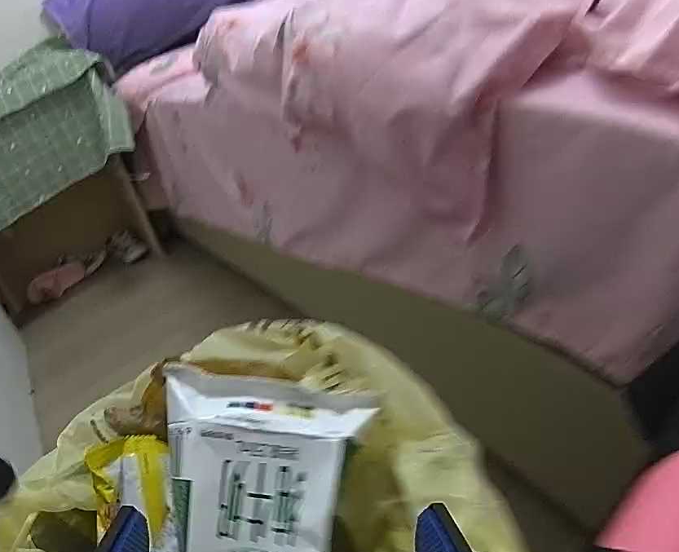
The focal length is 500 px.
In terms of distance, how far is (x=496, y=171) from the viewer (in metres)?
0.480

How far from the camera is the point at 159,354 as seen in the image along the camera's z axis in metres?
1.231

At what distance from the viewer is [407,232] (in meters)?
0.651

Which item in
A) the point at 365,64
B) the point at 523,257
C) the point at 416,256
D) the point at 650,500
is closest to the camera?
the point at 650,500

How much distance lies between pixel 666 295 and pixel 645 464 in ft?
0.816

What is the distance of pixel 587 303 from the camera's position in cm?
45.4

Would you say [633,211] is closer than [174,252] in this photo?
Yes

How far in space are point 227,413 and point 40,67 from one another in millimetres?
1628

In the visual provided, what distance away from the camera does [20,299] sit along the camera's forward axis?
1661 mm

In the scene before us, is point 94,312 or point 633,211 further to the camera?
point 94,312

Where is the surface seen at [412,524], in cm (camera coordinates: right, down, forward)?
(2.9, 8.9, 16.7)

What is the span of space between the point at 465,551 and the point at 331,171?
0.679 m

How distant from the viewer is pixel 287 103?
540 millimetres

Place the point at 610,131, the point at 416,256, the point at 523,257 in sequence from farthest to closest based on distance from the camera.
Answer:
1. the point at 416,256
2. the point at 523,257
3. the point at 610,131

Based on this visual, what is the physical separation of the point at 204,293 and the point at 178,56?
74.3 cm

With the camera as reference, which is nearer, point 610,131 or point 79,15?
point 610,131

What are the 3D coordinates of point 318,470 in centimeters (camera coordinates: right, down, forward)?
(-0.7, 6.9, 17.0)

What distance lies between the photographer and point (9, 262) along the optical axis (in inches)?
62.31

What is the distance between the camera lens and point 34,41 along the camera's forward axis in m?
1.489

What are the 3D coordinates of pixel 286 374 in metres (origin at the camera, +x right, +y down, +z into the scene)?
(-0.023, 0.043, 0.218)

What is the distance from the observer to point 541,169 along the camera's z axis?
0.435 meters

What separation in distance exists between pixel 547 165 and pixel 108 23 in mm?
1668

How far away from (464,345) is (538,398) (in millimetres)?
129
